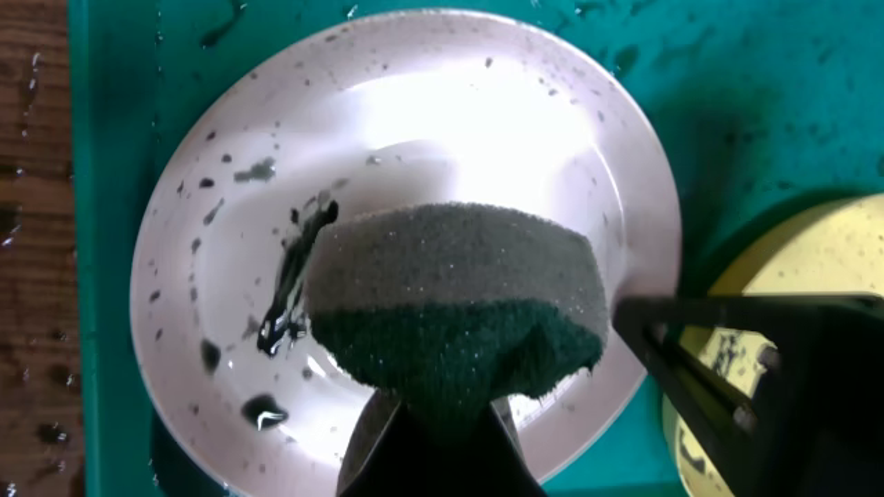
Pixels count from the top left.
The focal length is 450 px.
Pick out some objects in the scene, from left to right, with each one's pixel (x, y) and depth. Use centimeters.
1. white plate: [395, 109]; 14.2 cm
2. teal tray: [763, 112]; 18.6 cm
3. yellow bowl: [837, 246]; 21.8 cm

